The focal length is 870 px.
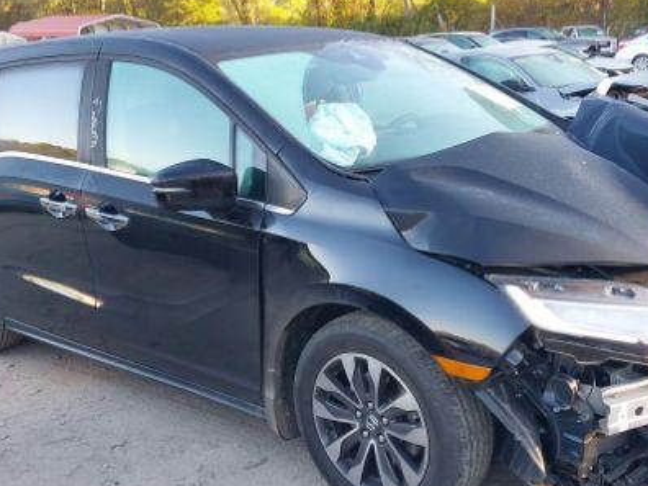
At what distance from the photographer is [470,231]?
2.74 metres

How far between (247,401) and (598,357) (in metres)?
1.46

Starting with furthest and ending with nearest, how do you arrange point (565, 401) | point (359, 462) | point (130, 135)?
point (130, 135) > point (359, 462) > point (565, 401)

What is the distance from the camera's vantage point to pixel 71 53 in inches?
160

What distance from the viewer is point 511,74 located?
1039 cm

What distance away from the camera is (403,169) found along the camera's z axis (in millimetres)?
3055

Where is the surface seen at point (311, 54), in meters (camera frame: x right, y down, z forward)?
(-0.05, -0.82, 3.83)

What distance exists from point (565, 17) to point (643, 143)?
38828 millimetres

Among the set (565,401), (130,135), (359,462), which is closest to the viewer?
(565,401)

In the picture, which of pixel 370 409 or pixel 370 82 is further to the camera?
pixel 370 82

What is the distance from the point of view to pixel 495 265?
2.68 metres

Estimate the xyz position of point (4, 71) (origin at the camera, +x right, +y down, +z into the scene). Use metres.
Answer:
(-1.64, -0.88, 4.50)

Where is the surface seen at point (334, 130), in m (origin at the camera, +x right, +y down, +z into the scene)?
(0.04, -0.44, 3.41)

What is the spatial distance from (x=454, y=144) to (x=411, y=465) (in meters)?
1.31

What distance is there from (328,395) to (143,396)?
4.95ft

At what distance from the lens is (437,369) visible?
2767 millimetres

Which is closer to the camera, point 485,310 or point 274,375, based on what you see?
point 485,310

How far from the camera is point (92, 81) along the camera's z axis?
390cm

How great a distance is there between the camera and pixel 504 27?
40.5 metres

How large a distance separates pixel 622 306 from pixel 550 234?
12.2 inches

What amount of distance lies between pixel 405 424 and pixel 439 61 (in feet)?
6.92

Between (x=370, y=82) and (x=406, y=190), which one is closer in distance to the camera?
(x=406, y=190)

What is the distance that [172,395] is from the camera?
430 cm
